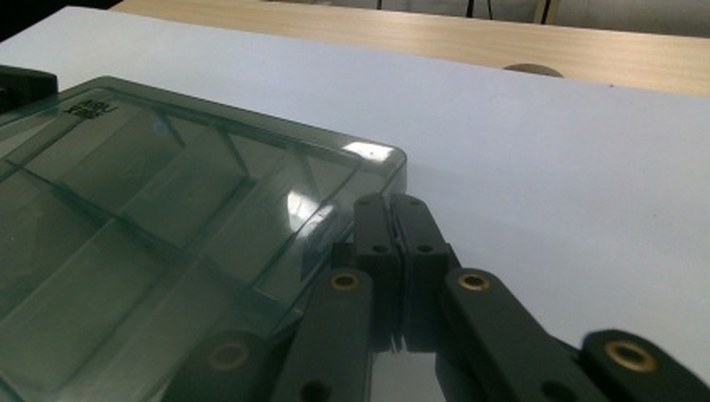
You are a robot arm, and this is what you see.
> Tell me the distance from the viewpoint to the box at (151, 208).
14.8 cm.
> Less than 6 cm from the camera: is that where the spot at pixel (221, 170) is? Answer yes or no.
No.
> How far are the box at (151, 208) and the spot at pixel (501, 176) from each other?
16.0 cm.
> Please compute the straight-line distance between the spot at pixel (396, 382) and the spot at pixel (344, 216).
6.4 cm.
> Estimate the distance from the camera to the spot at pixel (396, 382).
13.0 cm.
